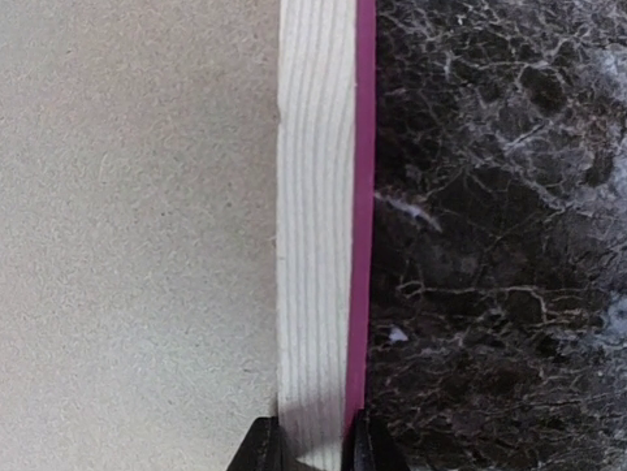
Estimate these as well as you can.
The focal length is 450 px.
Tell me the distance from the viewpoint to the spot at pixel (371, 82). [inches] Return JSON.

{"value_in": 3.3}

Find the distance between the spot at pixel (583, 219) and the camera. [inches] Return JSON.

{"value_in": 3.2}

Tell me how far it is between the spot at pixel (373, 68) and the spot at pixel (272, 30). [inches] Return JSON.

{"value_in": 1.0}

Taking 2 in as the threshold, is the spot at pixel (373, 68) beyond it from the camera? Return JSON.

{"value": true}

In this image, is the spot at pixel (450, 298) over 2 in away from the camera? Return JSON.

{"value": true}

